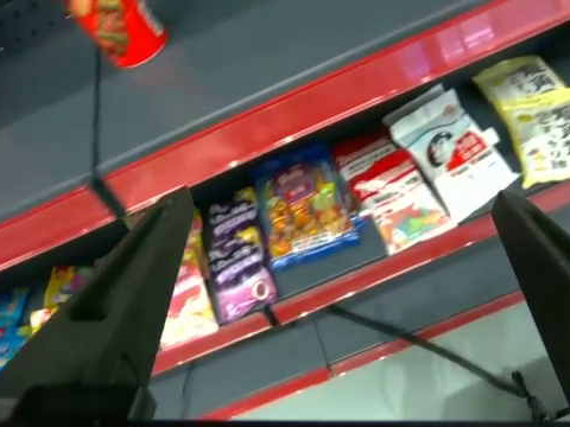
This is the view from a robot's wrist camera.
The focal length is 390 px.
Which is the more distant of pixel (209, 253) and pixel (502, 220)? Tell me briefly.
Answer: Pixel (209, 253) is the more distant one.
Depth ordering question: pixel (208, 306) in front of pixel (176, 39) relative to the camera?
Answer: no
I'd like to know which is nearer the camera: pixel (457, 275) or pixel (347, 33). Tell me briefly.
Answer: Pixel (347, 33), I think.
